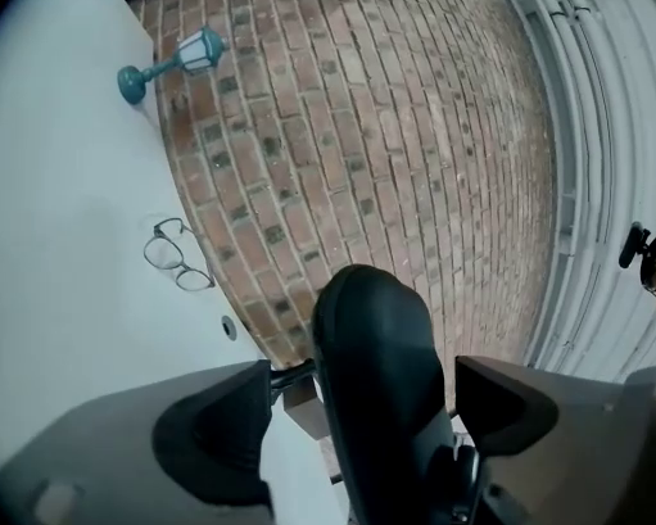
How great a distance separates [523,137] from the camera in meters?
0.516

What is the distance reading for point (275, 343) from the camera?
0.519 metres

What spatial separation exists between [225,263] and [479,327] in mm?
1087

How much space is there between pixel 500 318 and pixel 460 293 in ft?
1.648

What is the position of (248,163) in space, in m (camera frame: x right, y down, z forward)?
(-0.176, -0.211, 0.389)

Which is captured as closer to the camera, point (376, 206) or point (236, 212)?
point (236, 212)

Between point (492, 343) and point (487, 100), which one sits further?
point (492, 343)

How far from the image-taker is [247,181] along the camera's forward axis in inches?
15.71

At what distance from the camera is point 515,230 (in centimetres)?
64.1

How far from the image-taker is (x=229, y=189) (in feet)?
1.295

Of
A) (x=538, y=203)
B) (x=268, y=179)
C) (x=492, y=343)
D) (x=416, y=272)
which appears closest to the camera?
(x=268, y=179)

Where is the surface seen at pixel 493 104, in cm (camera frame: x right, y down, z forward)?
(60.1, -62.3, 44.7)

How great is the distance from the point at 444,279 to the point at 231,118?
76.7 cm

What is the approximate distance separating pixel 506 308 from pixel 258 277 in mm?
1225

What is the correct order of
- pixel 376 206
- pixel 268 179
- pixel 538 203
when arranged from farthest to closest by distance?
pixel 538 203 > pixel 376 206 > pixel 268 179

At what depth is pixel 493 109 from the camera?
45.4 cm

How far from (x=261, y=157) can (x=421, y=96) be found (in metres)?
0.469

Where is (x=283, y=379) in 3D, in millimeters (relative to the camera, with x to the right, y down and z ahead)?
(-111, 267, 410)

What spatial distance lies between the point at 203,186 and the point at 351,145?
344mm

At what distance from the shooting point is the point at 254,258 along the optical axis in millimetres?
448

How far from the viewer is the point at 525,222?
65.0cm

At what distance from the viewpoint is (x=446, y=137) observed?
1.501 feet

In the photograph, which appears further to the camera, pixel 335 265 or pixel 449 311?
pixel 449 311
